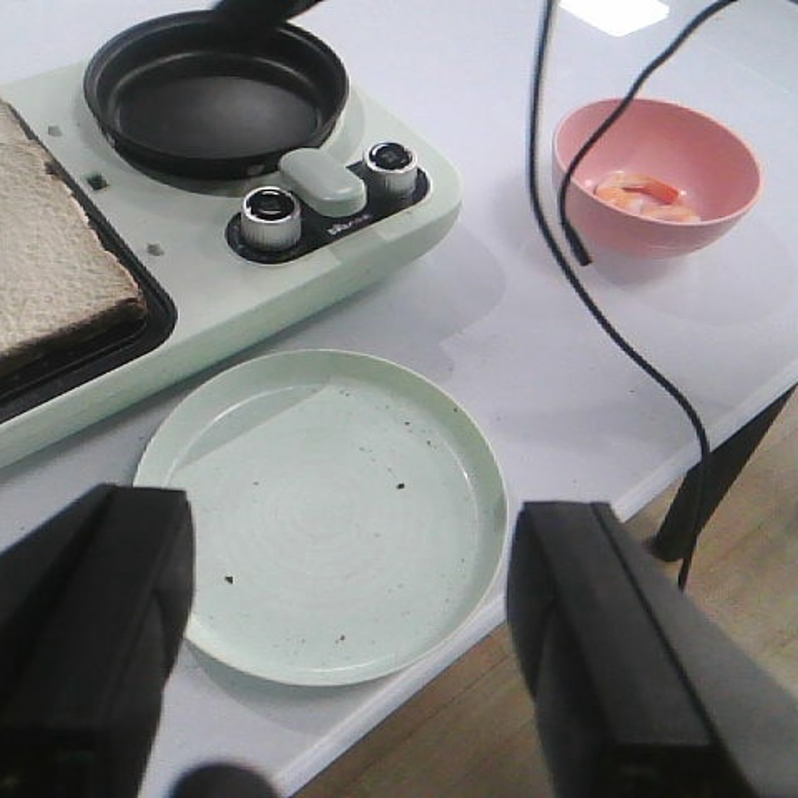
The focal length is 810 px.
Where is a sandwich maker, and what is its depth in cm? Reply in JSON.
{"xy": [235, 258], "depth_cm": 45.1}
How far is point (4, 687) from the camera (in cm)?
7.6
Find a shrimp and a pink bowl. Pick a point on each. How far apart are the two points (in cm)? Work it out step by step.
Shrimp: at (642, 195), depth ~ 58.2 cm
Pink bowl: at (660, 140), depth ~ 58.8 cm
Offset in the image plane ~ 4.3 cm
Depth offset = 58.8 - 58.2 = 0.6 cm
Distance = sqrt(offset in the image plane**2 + depth offset**2) = sqrt(4.3**2 + 0.6**2) = 4.3 cm
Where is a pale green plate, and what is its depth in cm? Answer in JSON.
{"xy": [346, 491], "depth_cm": 42.6}
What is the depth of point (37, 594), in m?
0.085
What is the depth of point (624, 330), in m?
0.517
